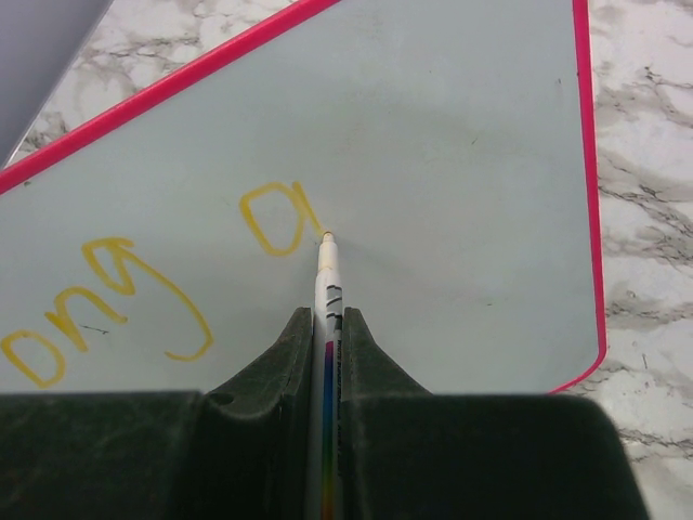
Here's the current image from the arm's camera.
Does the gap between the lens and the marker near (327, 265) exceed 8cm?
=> Yep
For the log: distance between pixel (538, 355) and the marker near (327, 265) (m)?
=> 0.186m
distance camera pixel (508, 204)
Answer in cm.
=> 19.5cm
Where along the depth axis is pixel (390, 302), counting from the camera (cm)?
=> 21.3cm
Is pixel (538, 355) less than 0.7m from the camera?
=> Yep
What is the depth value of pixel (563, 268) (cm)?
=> 23.7cm
